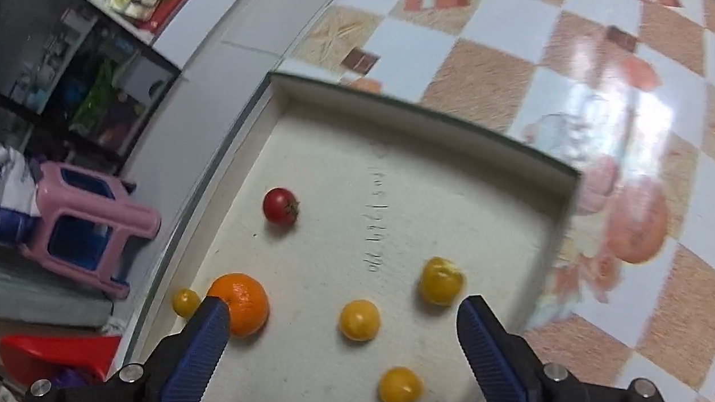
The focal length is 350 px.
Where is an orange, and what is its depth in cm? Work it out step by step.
Position in the image: (245, 297)
Edges: (225, 274), (258, 329)
Span in pixels = √((258 - 225)² + (329 - 274)²) = 64 px
Physical span ≈ 3.8 cm
Depth = focal length · physical span / span in pixels = 350 · 3.8 / 64 = 20.8 cm
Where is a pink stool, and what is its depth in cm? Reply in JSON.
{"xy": [87, 254], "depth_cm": 104.9}
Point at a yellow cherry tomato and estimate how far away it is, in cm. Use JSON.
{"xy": [440, 279], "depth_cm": 15.9}
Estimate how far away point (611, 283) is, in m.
0.141
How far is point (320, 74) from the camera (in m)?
0.255
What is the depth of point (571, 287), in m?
0.151
